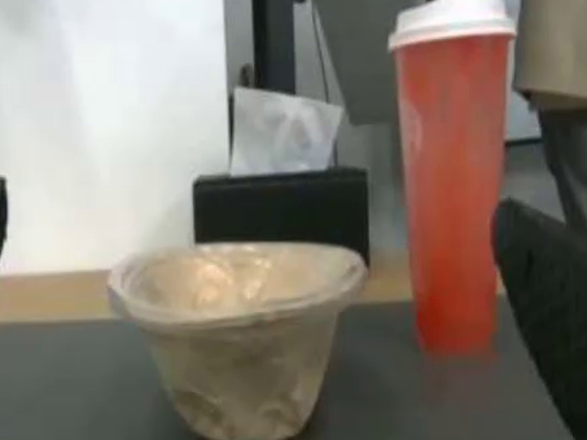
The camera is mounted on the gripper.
Could you tell me how far apart the bowl at (236,341) and point (376,316) really are? Round it. Don't use digits. -> twelve inches
i need the depth for the bowl at (236,341)
Round it. Don't use digits. -> eleven inches
Compared to point (485,423), how much farther from the lens is point (312,133)? Round it. Don't use digits. -> fifteen inches
Distance of point (110,412) from the lens? Round it. Don't use digits. -> sixteen inches
What distance separates point (110,412) from point (454,22)? Round it. Don't use digits. -> twelve inches
